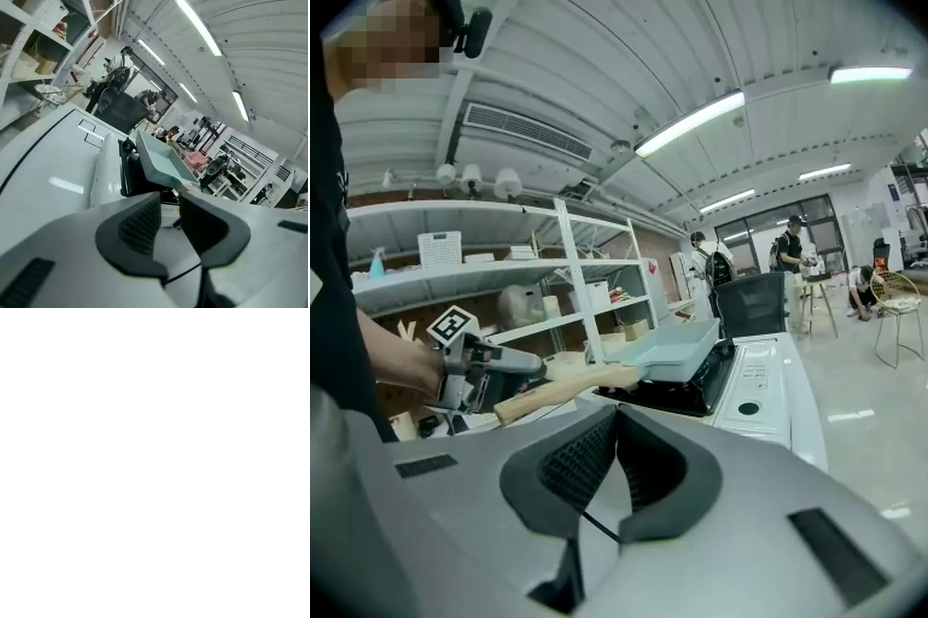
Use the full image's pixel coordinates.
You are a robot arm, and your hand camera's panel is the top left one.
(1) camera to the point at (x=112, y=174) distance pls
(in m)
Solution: Approximately 0.217 m.
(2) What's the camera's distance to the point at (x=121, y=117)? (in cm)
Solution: Approximately 141.9 cm.
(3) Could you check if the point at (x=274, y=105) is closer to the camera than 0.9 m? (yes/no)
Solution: No
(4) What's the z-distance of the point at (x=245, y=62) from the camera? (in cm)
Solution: It's about 136.9 cm away.
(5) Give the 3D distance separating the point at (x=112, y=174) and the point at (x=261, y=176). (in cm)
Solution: 423.8 cm
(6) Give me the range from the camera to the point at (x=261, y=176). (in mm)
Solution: It's roughly 2639 mm from the lens.
